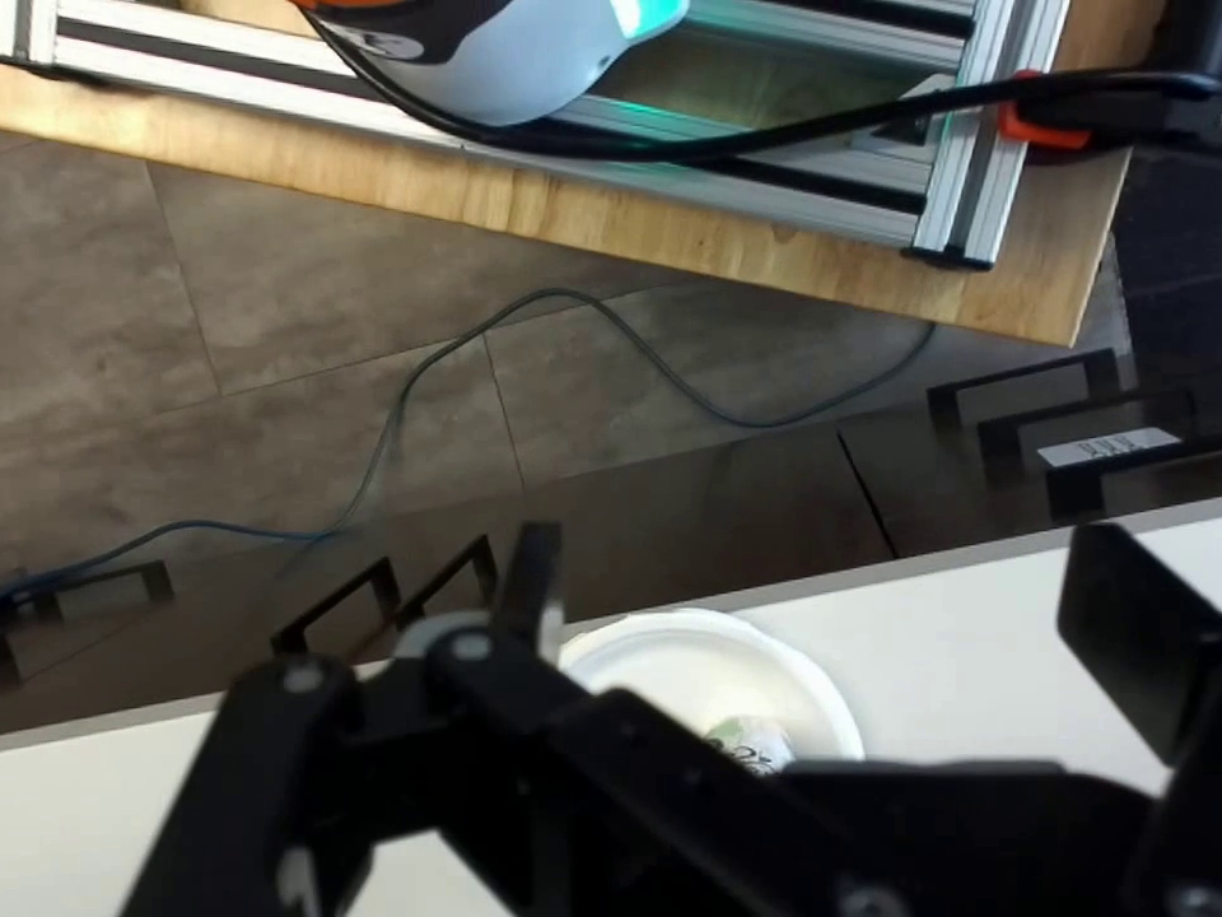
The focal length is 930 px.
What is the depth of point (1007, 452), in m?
0.842
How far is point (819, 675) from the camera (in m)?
0.563
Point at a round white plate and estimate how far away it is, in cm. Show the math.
Location: (695, 668)
Opposite edges: (607, 625), (863, 751)
Span in the image = √((863 - 607)² + (751 - 625)²) = 285 px
True span ≈ 17.1 cm
Depth = focal length · true span / span in the image = 930 · 17.1 / 285 = 55.8 cm
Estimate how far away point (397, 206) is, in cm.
49.0
